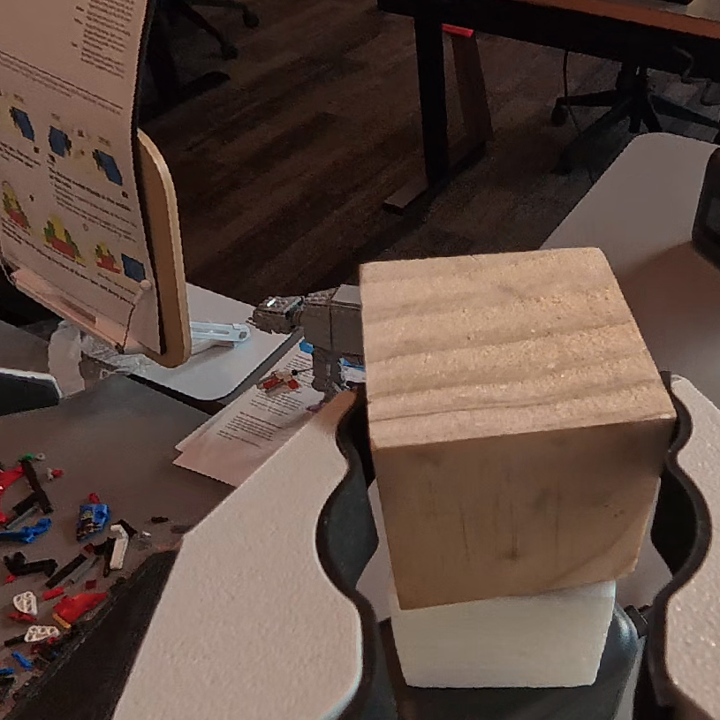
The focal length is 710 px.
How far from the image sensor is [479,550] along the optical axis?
0.13 meters

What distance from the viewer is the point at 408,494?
117 mm

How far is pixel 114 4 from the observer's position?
67.8cm

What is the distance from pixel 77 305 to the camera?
86.3 centimetres

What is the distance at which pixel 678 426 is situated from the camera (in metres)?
0.11

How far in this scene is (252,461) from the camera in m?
0.82

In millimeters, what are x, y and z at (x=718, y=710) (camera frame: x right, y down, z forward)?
(35, 34, 60)

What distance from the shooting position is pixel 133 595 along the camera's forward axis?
8.9cm

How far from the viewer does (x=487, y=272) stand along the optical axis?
5.45 inches

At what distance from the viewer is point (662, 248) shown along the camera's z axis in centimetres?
40.7
